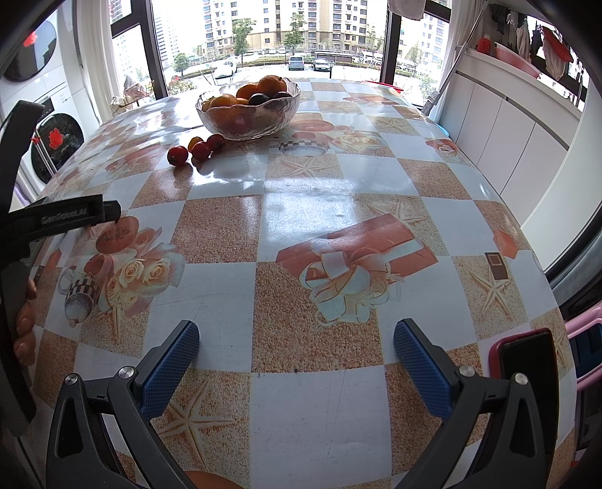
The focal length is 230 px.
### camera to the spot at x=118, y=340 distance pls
about 106 millimetres

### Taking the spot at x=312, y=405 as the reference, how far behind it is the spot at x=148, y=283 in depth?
about 38 millimetres

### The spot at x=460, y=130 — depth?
about 1140 millimetres

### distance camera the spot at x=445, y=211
about 164 millimetres

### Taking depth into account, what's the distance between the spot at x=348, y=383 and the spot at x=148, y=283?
about 134 millimetres

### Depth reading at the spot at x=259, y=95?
about 217 millimetres

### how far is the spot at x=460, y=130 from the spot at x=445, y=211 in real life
about 1663 millimetres

